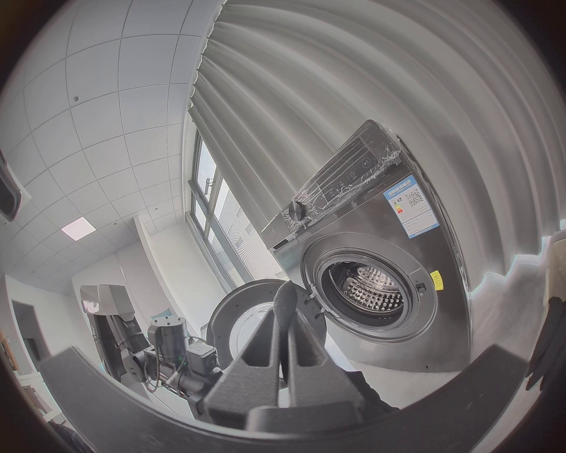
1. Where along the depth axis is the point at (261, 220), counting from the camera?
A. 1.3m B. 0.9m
A.
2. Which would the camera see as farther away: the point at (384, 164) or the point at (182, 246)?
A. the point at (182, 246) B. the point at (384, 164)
A.
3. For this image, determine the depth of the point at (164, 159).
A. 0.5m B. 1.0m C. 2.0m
C.
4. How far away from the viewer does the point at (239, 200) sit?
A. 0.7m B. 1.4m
B.
